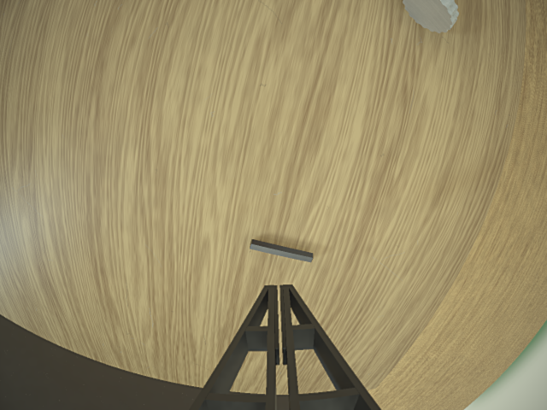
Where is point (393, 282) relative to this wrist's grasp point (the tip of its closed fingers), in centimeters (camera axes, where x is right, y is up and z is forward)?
(8.1, -1.7, 5.9)

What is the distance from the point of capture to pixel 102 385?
0.346 metres

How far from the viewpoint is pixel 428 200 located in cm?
13.9

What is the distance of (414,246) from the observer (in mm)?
151

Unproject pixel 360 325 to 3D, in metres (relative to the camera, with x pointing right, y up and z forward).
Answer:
(0.066, -0.092, 0.174)

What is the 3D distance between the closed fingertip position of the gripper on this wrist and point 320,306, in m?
0.074

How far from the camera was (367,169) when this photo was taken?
0.130m

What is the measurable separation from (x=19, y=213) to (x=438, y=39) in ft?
0.961

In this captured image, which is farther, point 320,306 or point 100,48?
point 320,306

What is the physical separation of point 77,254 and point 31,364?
0.514 metres

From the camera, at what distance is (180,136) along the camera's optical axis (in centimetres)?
11.7

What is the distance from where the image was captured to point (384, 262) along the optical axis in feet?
0.502

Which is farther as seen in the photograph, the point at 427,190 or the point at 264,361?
the point at 264,361

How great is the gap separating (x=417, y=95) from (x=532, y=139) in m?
1.614

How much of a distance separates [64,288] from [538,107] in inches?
74.15

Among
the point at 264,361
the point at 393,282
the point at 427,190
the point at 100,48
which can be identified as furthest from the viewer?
the point at 264,361

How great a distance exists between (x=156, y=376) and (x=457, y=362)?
2.604m

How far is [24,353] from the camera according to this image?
30.7 centimetres

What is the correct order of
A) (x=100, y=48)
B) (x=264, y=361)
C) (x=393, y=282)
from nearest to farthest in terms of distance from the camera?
(x=100, y=48) → (x=393, y=282) → (x=264, y=361)

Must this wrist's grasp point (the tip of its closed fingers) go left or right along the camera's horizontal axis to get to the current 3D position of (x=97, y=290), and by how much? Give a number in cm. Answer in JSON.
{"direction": "left", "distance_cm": 12.8}

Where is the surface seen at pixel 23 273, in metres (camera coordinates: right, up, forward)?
(-0.210, -0.058, 0.139)

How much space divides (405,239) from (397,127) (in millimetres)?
70

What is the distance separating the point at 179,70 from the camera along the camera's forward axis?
0.344 feet

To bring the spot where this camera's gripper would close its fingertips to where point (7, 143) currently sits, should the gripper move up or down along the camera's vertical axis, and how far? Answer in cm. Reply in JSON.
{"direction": "up", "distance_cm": 7.7}

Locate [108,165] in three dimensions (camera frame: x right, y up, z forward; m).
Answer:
(-0.088, 0.021, 0.118)

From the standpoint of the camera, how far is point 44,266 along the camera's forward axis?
137 millimetres

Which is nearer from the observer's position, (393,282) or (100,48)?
(100,48)
